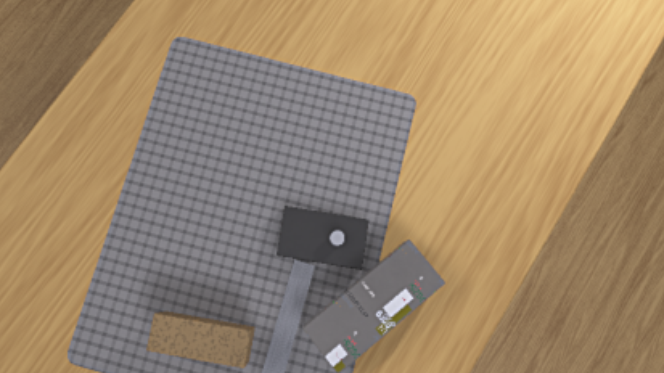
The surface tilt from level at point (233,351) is 0°.
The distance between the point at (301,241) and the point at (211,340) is 13.0 cm.
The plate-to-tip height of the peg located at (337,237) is 1.1 cm.
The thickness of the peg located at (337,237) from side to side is 1.4 cm.
